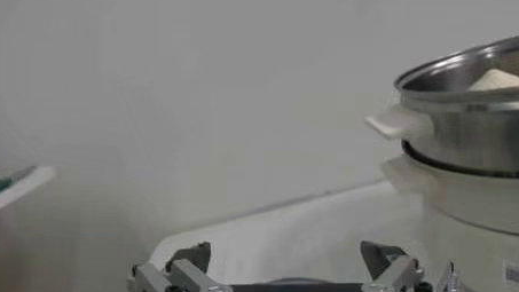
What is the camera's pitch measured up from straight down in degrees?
77°
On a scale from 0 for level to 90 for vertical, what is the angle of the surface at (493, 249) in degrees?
84°
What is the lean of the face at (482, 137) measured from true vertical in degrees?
6°
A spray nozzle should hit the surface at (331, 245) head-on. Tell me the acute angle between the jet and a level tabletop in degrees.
90°
